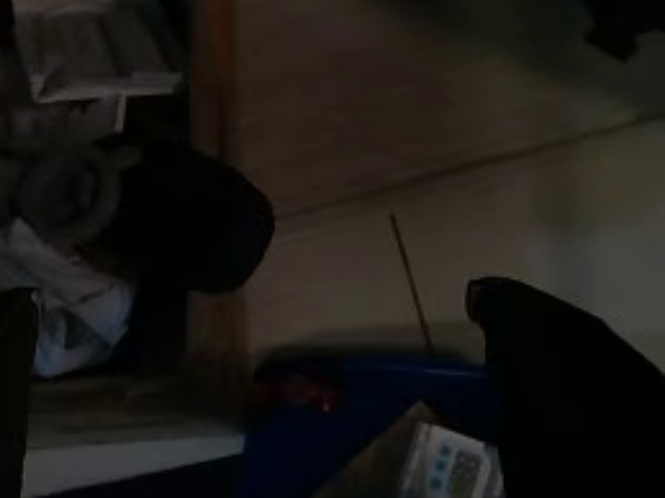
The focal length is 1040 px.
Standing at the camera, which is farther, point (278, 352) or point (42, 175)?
point (278, 352)

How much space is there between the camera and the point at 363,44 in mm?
782

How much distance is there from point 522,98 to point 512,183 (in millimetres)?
64

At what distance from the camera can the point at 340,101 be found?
0.77m

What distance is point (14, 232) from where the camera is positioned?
55.4 centimetres

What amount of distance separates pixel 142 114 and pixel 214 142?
4.6 cm

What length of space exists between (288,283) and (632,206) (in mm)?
226

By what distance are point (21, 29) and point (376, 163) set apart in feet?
0.86

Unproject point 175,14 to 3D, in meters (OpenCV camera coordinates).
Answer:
(-0.106, -0.158, 0.696)

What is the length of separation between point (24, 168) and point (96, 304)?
0.09 meters

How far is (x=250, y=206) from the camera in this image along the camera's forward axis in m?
0.53

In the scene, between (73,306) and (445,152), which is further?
(445,152)

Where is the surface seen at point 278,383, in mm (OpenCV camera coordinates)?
(-36, 84, 678)

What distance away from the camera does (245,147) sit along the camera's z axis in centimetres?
76.7

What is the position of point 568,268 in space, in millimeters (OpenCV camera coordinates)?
(146, 11, 700)

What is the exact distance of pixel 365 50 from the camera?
0.78 meters

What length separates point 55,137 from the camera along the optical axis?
60.2cm

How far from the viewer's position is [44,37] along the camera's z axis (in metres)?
0.67

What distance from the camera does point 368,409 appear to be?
674 millimetres

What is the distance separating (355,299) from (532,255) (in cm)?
11.6
